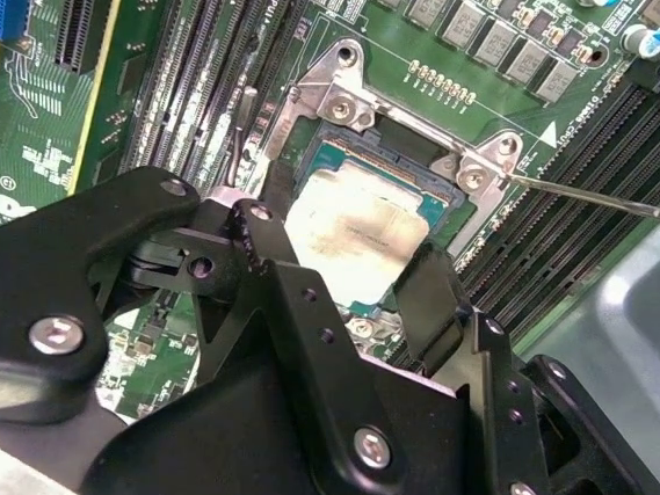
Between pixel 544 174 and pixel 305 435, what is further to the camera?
pixel 544 174

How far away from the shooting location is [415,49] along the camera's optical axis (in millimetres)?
129

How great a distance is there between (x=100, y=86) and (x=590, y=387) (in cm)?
17.3

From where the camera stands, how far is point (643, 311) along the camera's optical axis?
0.505 ft

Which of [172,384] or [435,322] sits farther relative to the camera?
[172,384]

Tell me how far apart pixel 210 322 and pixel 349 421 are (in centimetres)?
5.9

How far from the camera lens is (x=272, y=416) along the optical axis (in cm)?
7.1

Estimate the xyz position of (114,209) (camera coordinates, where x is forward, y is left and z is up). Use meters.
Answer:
(0.090, 0.043, 0.008)

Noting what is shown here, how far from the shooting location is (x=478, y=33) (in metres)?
0.123

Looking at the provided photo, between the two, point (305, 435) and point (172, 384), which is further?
point (172, 384)

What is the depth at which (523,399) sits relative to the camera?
0.095 meters

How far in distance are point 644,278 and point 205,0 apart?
0.166m

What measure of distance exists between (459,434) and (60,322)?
0.070 m

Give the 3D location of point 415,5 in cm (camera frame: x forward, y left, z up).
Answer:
(11.7, -2.2, 6.2)

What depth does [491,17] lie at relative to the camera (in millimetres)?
122

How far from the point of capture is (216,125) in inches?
5.51

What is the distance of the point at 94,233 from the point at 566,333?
0.165m

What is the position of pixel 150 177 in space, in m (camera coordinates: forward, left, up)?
(0.106, 0.042, 0.016)

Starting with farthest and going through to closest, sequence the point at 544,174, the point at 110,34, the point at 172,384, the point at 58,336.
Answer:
1. the point at 172,384
2. the point at 544,174
3. the point at 110,34
4. the point at 58,336

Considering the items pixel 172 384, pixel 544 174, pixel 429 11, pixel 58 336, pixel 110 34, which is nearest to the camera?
pixel 58 336

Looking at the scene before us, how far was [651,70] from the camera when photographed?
122 mm

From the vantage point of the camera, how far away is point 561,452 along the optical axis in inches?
4.06

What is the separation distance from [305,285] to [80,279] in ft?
0.131
